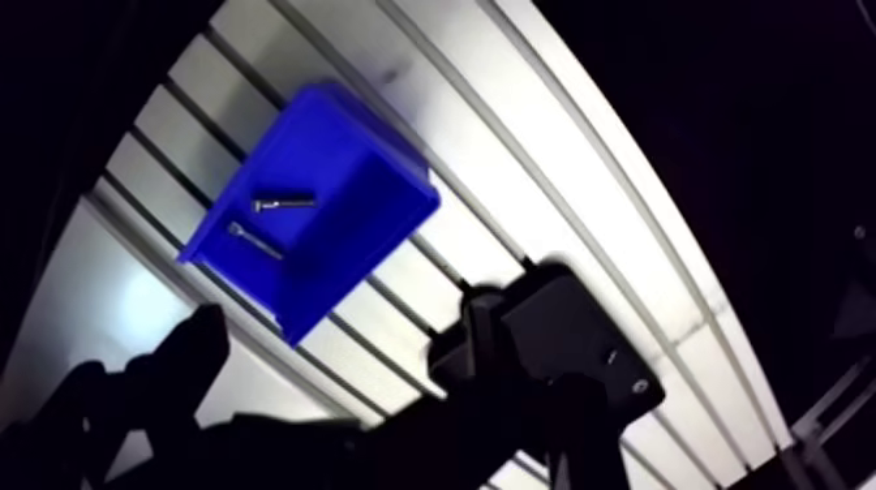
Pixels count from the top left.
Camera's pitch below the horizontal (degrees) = 63
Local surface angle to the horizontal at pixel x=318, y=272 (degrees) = 76
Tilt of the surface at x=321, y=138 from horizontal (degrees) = 2
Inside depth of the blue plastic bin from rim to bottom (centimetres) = 7.2
